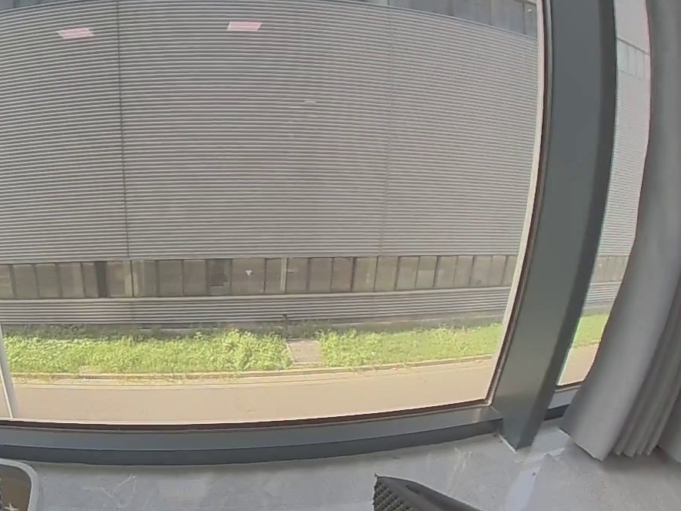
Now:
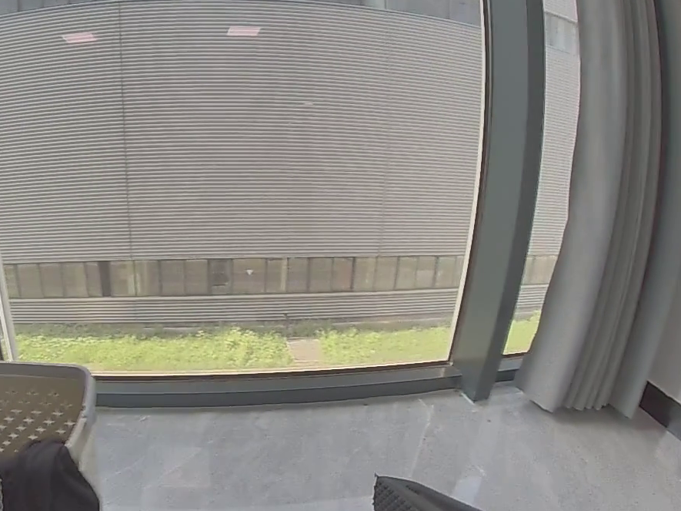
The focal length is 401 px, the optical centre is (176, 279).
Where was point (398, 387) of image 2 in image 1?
[433, 435]
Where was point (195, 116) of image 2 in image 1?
[194, 104]
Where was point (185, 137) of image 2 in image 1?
[181, 131]
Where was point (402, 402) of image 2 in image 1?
[437, 453]
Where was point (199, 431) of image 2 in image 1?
[197, 499]
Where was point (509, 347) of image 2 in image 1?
[562, 381]
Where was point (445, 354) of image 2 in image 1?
[480, 390]
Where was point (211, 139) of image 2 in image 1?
[216, 134]
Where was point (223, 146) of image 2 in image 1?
[230, 143]
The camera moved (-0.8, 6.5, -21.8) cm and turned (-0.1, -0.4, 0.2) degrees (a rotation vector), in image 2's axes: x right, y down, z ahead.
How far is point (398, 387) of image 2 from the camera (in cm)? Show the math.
In image 1: (433, 435)
Lens distortion: too large to triangulate
Depth ≈ 107.3 cm
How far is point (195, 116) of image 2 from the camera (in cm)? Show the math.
In image 1: (194, 104)
Lens distortion: too large to triangulate
Depth ≈ 91.4 cm
